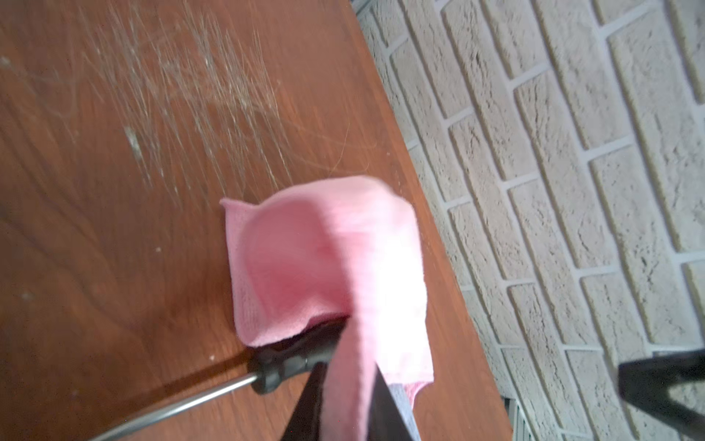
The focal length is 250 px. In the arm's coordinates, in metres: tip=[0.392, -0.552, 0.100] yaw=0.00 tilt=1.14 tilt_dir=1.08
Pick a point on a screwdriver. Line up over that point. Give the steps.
Screwdriver: at (267, 366)
Going straight down, the gripper lands at: (265, 359)
Gap right in the picture ≈ 0.001 m
Gap up in the picture ≈ -0.003 m
Picture right, in the arm's axes = (cos(yaw), sin(yaw)) = (cos(0.00), sin(0.00)) = (1.000, 0.000)
Picture up, in the arm's axes = (-sin(yaw), cos(yaw)) = (0.000, 1.000)
Move = gap right × picture right + gap up × picture up = 0.001 × (1.000, 0.000) + (-0.003) × (0.000, 1.000) = (0.001, -0.003) m
Target = tip + move = (0.392, -0.552) + (0.001, -0.003) = (0.393, -0.555) m
Length of the move = √(0.001² + (-0.003)²) = 0.003 m
Already lined up (within 0.02 m)? 0.003 < 0.02, so yes
